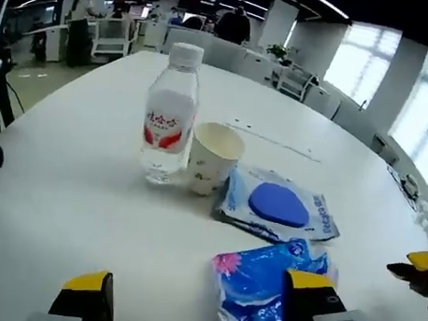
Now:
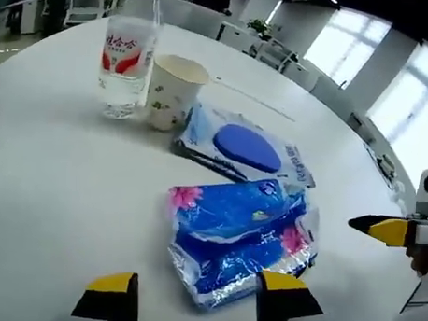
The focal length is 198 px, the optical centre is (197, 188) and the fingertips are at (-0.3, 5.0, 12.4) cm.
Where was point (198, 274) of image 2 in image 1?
out of view
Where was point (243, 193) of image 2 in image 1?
[275, 256]
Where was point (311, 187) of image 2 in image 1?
[336, 236]
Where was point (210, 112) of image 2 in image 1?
[245, 173]
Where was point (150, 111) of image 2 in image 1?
[192, 179]
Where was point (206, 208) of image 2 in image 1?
[245, 272]
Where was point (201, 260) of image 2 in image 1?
[240, 316]
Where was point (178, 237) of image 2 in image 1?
[224, 303]
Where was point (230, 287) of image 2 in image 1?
out of view
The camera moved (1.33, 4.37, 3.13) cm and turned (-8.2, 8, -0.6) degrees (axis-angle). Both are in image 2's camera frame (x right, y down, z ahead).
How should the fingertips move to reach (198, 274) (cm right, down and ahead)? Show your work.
In image 1: out of view, so can't triangulate
Depth by eye ≈ 12.9 cm
Right of the camera ≈ 0.1 cm
Down from the camera ≈ 6.0 cm
Offset = (right, down, depth) - fingertips = (0.1, 6.0, 12.9) - (-0.3, 5.0, 12.4) = (0.4, 1.0, 0.5) cm
Between the fingers? yes
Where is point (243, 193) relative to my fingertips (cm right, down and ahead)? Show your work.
In image 1: (275, 256)
Lens distortion: too large to triangulate
Depth by eye ≈ 19.7 cm
Right of the camera = (x - centre x) * depth / focal length = (243 - 197) * 19.7 / 198 = 4.6 cm
Down from the camera = (y - centre y) * depth / focal length = (193 - 188) * 19.7 / 198 = 0.5 cm
Offset = (right, down, depth) - fingertips = (4.6, 0.5, 19.7) - (-0.3, 5.0, 12.4) = (4.9, -4.5, 7.3) cm
Between the fingers? no
